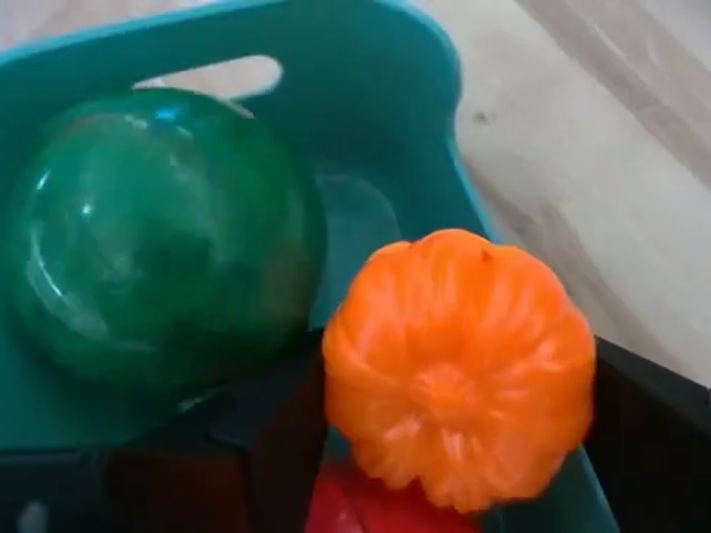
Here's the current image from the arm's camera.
Toward which side of the frame must the red ball at <379, 508> be moved to get to the dark green ball at <157, 239>? Say left or right.
Left.
Which way, left or right, should the orange ball at <459, 363> be dragged across the image to reach the dark green ball at <157, 239>?
Left.
In the image, is the dark green ball at <157, 239> down or up with respect to the orange ball at <459, 363>?
Up.
Moving the red ball at <379, 508> toward the orange ball at <459, 363>: up or down, as seen in the picture?
Up.
